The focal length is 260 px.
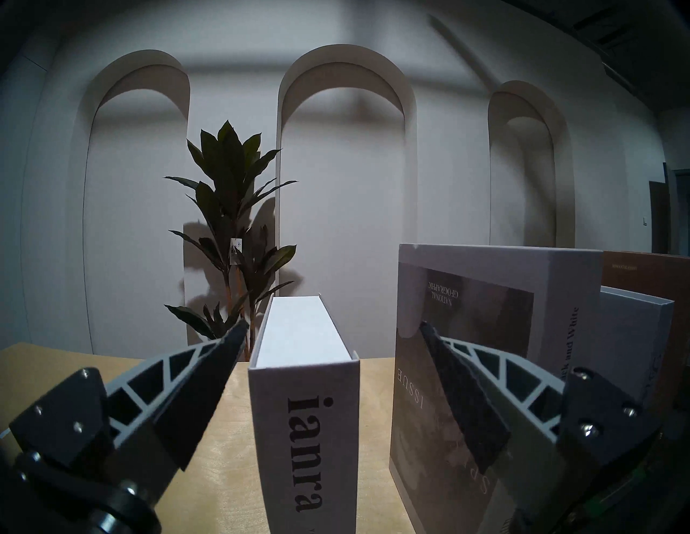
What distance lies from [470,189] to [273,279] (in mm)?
1273

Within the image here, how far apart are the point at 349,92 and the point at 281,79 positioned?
0.455m

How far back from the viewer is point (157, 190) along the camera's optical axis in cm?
146.2

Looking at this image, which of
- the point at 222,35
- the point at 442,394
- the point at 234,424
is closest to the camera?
the point at 442,394

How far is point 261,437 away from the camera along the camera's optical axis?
104 millimetres

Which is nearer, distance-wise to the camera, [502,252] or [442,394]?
[502,252]

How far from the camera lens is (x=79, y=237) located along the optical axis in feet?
4.521

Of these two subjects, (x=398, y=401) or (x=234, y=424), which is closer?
(x=398, y=401)

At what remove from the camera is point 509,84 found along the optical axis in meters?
1.560

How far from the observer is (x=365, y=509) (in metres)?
0.229

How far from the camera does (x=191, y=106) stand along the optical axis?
1.289 metres

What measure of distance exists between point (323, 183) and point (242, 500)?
1566 millimetres

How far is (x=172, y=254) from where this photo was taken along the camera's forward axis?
1.500 metres

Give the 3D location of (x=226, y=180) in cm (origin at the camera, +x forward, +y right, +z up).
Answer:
(106.2, -46.7, 35.4)

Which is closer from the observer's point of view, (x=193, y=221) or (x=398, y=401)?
(x=398, y=401)

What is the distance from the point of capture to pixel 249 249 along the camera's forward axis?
1291 millimetres

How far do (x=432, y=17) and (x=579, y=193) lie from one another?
1612 millimetres

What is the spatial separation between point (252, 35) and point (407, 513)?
6.531 feet

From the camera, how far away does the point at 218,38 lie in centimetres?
127.1

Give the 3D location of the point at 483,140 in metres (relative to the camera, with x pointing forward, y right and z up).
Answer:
(1.511, 0.906, 0.773)

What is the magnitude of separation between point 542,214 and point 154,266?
8.931ft

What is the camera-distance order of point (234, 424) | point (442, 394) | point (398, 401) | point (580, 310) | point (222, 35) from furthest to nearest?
point (222, 35)
point (234, 424)
point (398, 401)
point (442, 394)
point (580, 310)

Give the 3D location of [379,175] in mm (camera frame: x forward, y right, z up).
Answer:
(1639, 265, 573)
